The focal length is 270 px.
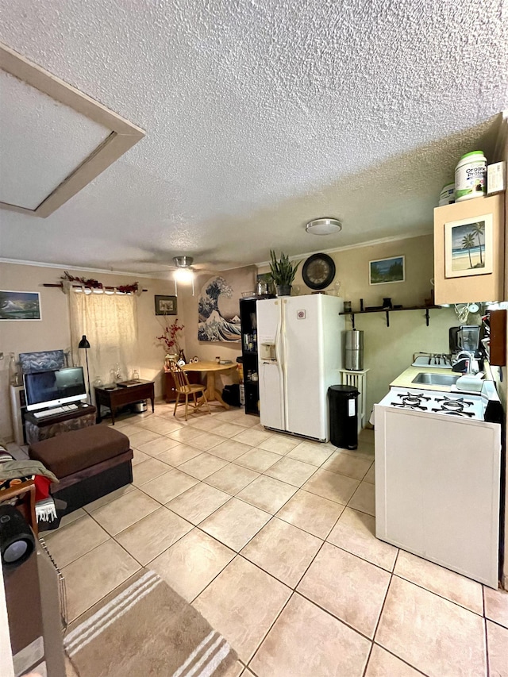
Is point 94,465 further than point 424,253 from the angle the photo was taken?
No

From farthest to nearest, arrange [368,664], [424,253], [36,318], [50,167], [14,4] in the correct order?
[36,318], [424,253], [50,167], [368,664], [14,4]

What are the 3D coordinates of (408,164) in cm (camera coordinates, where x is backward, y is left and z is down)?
(-171, -96, -108)

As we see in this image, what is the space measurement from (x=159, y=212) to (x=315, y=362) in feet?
7.19

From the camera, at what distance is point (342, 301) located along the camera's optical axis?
362cm

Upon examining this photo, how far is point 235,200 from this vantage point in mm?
2094

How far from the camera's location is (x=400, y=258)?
10.7 ft

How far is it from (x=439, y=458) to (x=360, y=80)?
1922 millimetres

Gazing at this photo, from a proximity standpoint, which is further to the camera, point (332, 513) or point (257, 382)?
point (257, 382)

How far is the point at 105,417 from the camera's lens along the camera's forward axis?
442cm

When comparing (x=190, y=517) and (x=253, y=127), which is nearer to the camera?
(x=253, y=127)

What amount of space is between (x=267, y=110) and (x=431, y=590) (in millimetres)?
2554

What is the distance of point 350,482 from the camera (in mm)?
2465

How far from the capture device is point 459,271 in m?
1.53

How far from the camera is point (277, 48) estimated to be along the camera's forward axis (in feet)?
3.02

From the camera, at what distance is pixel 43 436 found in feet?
10.5

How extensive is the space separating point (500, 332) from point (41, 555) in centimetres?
241

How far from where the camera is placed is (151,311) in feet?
17.0

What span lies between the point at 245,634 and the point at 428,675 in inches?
30.9

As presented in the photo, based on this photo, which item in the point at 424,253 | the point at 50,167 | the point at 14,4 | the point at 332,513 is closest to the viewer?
the point at 14,4

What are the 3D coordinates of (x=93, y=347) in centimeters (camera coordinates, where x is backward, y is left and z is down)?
(-436, 255, 14)

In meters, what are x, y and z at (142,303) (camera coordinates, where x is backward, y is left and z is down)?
(-5.05, 2.05, -0.64)

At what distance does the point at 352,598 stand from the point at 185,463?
6.35 feet
